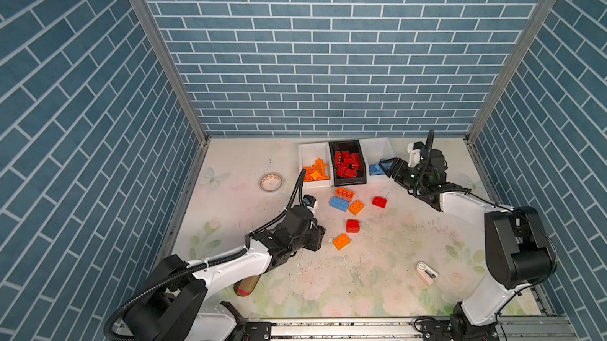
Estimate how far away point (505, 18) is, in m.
0.89
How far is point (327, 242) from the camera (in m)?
0.93
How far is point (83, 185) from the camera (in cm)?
65.0
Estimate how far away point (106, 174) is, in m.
0.72
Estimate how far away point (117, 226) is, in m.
0.76
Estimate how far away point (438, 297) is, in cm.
82.5
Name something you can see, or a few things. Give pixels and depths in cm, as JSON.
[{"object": "white pink small device", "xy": [426, 272], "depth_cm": 84.9}, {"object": "red curved lego", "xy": [376, 201], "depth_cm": 101.4}]
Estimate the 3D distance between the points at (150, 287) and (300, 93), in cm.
83.8
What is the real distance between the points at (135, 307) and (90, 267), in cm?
35.0
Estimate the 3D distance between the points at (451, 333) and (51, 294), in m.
0.92
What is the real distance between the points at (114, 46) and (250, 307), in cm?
80.3
